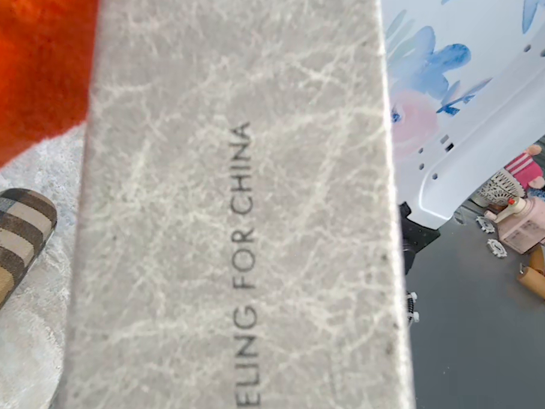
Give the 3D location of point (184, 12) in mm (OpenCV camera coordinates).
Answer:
(-20, -40, 93)

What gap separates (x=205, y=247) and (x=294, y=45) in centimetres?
4.6

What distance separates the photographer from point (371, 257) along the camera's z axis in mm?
78

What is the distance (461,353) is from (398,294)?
564mm

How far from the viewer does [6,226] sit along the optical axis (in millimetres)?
341

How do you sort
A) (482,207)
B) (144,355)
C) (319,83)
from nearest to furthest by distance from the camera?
(144,355) → (319,83) → (482,207)

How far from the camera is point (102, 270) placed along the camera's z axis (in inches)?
2.87

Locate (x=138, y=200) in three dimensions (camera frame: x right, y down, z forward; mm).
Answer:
(-27, 0, 78)

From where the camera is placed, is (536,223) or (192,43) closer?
(192,43)

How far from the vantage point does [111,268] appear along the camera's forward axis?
7.3cm

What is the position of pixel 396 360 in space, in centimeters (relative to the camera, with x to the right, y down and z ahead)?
(2.2, 2.6, 7.3)

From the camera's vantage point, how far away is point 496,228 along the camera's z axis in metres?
0.823

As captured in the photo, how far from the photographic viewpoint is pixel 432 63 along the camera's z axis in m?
0.678

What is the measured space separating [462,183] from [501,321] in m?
0.365

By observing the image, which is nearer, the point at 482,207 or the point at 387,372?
the point at 387,372

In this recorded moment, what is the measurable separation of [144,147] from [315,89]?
0.037m

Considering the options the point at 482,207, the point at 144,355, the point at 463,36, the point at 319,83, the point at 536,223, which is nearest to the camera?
the point at 144,355

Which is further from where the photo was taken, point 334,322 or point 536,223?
point 536,223

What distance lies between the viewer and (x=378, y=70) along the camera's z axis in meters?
0.091

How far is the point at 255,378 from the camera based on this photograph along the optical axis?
0.225 ft

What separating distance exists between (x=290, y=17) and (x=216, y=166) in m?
0.037

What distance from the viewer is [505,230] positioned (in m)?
0.798
